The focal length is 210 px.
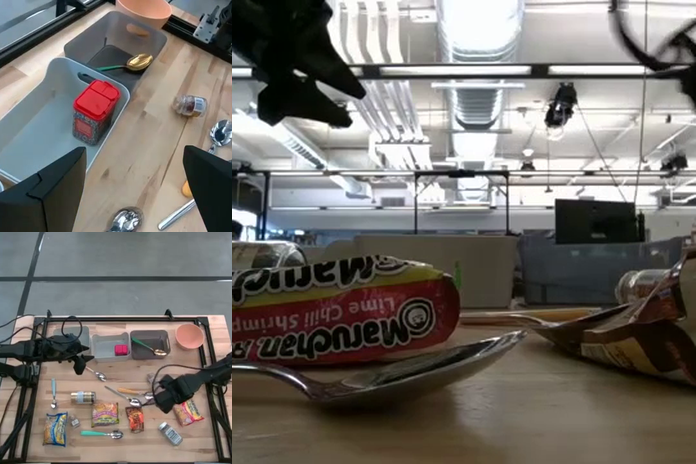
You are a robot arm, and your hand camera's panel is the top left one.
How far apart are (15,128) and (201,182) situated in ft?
0.972

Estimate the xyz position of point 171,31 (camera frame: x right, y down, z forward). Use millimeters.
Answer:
(165, -249, 616)

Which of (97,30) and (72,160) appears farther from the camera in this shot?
(97,30)

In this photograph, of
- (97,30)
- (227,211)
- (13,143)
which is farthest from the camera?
(97,30)

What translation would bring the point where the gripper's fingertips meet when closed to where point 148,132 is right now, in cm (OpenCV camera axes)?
(4.9, 1.0, 27.7)

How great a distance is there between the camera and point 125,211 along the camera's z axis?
29.1 cm

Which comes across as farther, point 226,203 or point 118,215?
point 118,215

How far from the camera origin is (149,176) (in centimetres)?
33.5

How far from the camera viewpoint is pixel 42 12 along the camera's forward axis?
212.8cm

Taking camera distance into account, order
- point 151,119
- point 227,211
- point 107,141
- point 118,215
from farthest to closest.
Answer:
point 151,119 > point 107,141 > point 118,215 > point 227,211

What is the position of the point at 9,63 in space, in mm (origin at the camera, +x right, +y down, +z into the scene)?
(-210, -103, 411)

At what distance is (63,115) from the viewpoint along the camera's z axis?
364 millimetres

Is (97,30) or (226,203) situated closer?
(226,203)

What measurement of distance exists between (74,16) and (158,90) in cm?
28.9

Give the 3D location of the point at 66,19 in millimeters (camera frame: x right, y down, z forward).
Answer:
(-121, -237, 514)

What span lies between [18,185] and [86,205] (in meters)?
0.246

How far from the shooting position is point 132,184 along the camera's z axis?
1.055 feet

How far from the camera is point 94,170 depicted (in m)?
0.322

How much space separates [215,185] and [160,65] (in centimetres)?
46.9

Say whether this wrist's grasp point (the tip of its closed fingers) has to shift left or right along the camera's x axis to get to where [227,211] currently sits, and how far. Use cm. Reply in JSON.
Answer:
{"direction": "right", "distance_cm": 2.8}

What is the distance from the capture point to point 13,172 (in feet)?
0.958

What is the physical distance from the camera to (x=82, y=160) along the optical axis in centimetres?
9.7

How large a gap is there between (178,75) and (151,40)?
11.0 centimetres

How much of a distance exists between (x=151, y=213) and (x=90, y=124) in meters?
0.157

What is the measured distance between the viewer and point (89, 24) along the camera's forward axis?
1.792 feet

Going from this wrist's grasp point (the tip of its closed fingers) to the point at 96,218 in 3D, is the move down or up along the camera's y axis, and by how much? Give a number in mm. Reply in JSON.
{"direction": "down", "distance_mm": 120}

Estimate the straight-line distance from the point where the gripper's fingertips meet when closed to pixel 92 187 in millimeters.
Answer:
218
